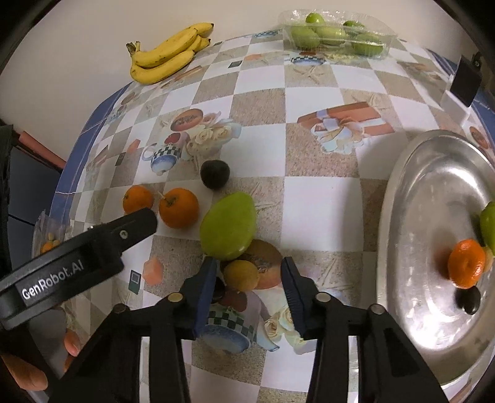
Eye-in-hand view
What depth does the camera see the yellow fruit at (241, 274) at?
Around 12.4 centimeters
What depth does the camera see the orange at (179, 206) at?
Around 14.8 centimeters
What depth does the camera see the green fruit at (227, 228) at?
Around 12.4 centimeters
